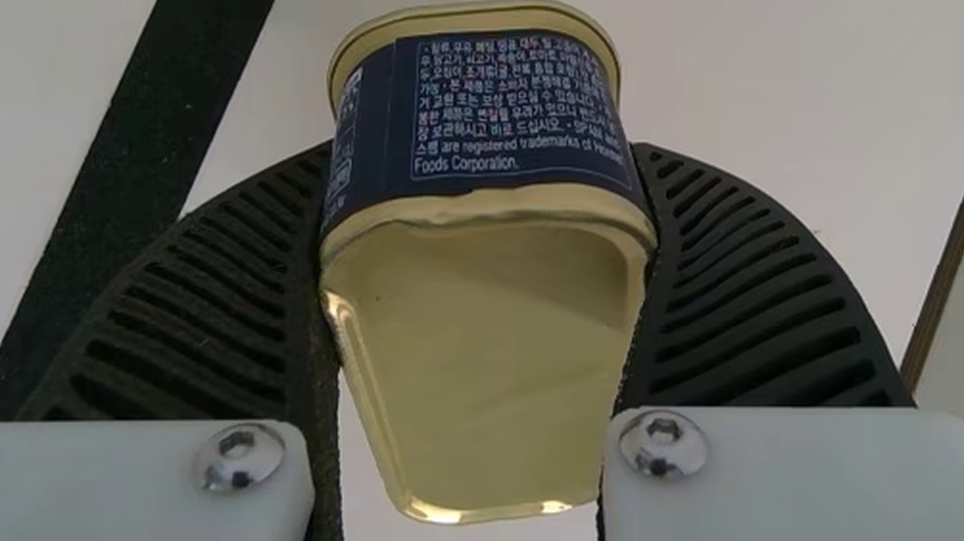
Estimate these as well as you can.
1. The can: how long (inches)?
Roughly 3.3 in.
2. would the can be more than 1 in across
Yes.
